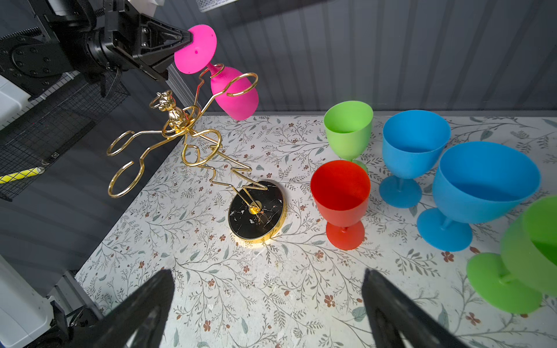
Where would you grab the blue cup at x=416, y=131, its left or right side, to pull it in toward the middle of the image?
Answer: Left.
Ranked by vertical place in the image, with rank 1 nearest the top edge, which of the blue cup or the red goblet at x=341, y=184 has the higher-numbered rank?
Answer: The red goblet.
